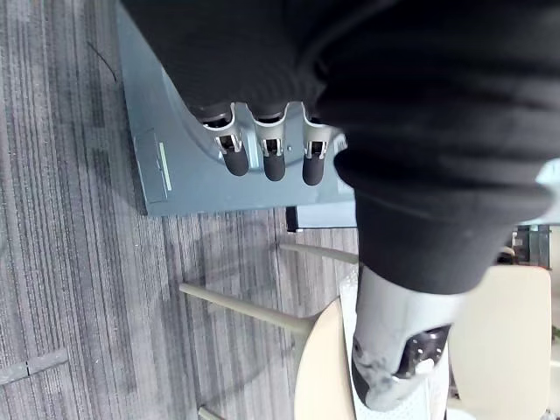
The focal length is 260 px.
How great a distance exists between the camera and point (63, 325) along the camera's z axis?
0.518 metres

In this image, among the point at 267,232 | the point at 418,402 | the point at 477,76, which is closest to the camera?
the point at 477,76

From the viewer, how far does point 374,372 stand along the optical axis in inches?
3.13

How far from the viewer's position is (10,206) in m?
0.466

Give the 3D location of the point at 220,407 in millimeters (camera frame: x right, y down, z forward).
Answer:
(-197, 560, 785)

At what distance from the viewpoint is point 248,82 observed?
0.068 meters

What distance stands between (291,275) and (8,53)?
0.932 meters

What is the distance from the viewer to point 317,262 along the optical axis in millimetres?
1167

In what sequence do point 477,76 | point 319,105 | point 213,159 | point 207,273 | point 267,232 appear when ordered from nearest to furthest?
point 477,76 → point 319,105 → point 213,159 → point 207,273 → point 267,232

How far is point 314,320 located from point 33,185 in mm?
571

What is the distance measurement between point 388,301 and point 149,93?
0.603 metres

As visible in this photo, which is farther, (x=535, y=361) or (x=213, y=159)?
(x=535, y=361)

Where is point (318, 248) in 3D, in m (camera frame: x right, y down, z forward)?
(0.099, 0.101, 0.857)

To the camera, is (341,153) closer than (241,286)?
Yes

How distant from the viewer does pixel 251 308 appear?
534mm

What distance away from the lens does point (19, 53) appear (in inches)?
18.69

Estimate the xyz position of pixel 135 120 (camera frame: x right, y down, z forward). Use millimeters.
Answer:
(-330, -211, 576)

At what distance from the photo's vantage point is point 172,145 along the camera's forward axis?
0.499 meters

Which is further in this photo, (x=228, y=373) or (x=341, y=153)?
(x=228, y=373)

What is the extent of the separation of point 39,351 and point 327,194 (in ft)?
1.992

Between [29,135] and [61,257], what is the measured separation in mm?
235

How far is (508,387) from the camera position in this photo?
0.593 m

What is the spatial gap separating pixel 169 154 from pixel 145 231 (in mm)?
228
